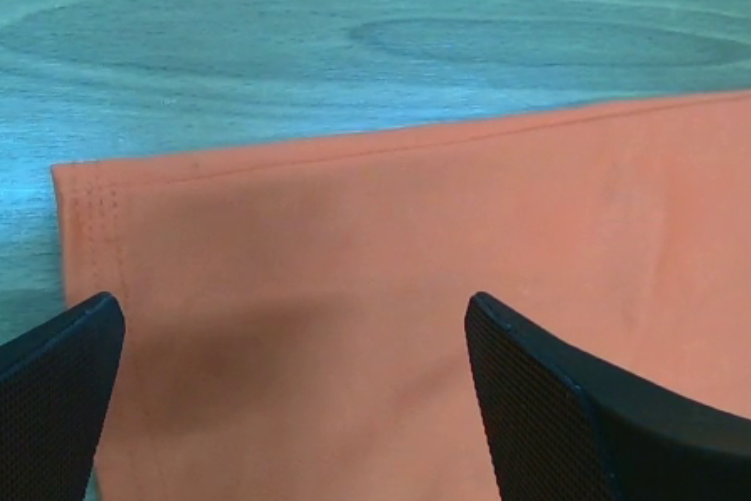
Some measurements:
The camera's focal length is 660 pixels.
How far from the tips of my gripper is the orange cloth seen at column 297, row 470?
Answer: 6.4 cm
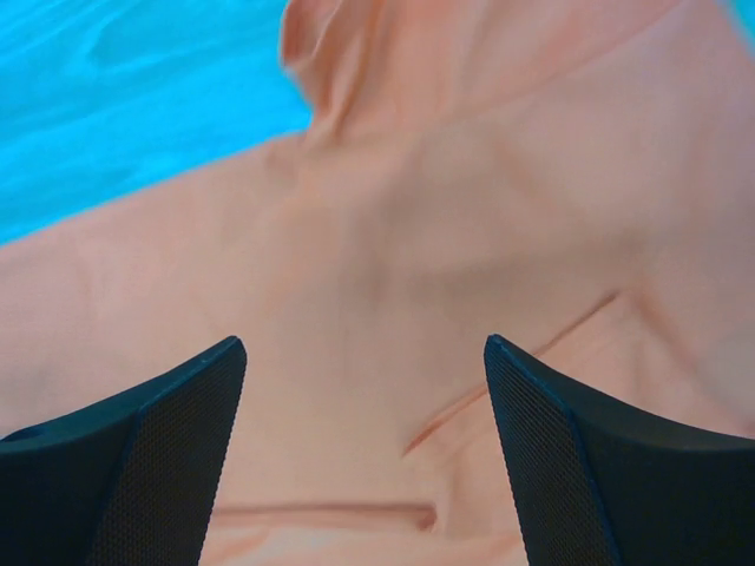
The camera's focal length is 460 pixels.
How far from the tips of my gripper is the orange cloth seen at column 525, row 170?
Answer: 13.0 cm
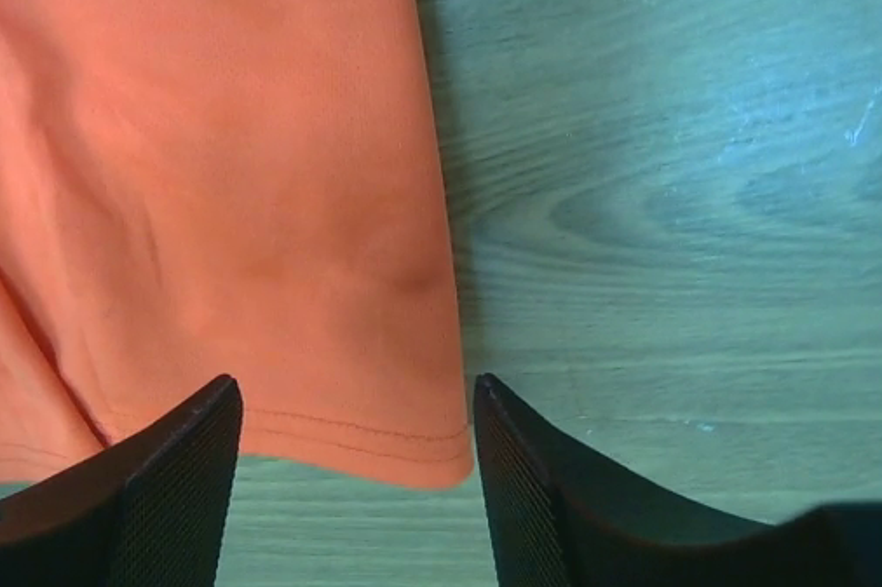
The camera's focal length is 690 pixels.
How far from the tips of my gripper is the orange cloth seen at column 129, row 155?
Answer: 9.2 cm
